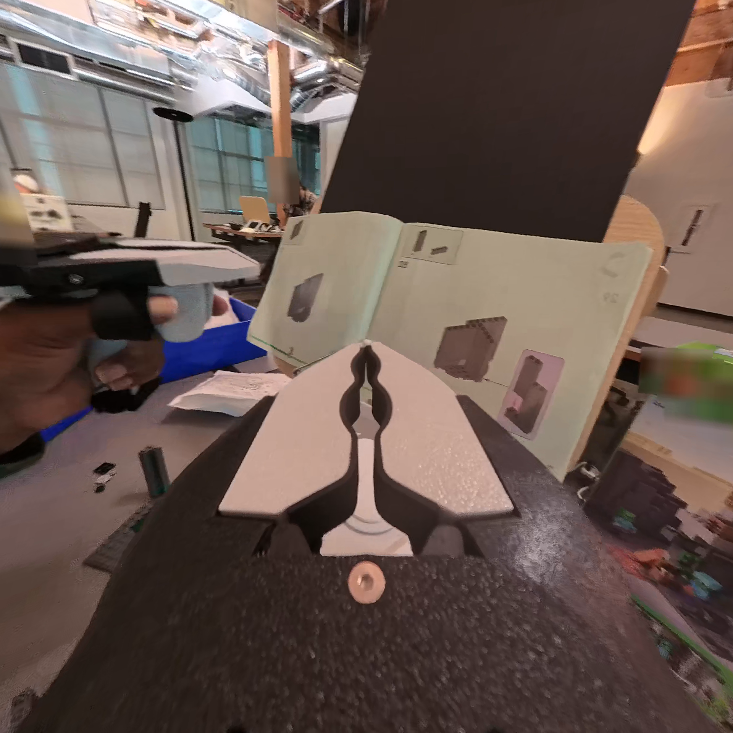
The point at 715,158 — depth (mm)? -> 4333 millimeters
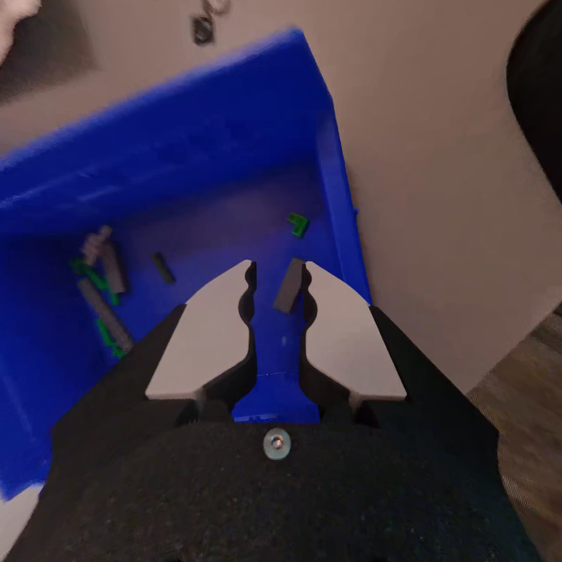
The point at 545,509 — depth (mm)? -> 985 millimeters
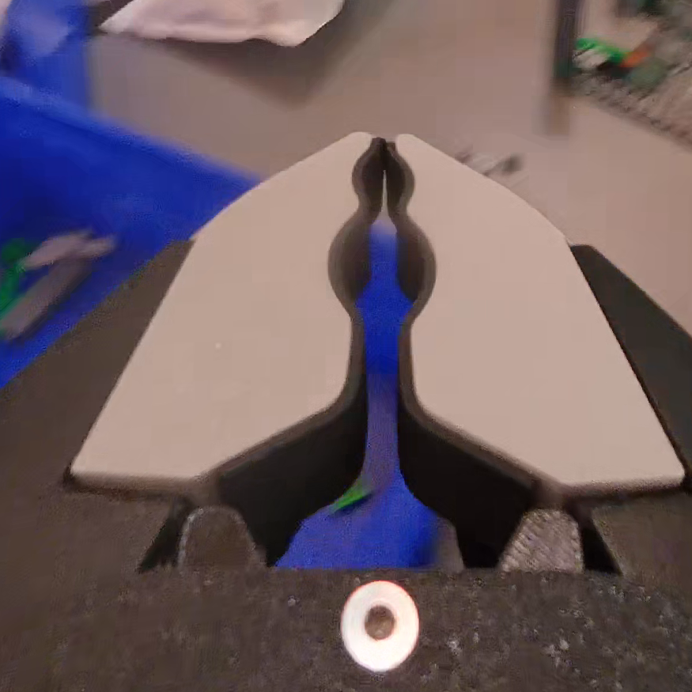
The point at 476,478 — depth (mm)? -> 73 millimeters
